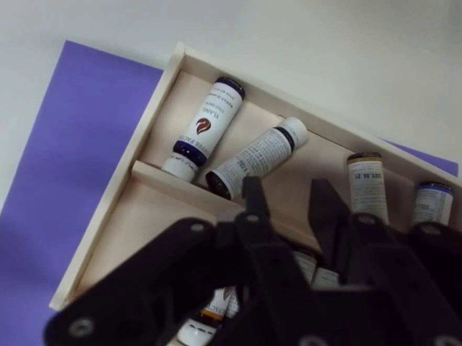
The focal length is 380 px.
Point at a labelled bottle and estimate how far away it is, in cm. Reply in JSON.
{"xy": [195, 144], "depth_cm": 25.0}
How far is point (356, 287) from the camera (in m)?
0.099
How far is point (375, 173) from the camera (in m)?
0.274
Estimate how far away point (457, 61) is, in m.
0.358
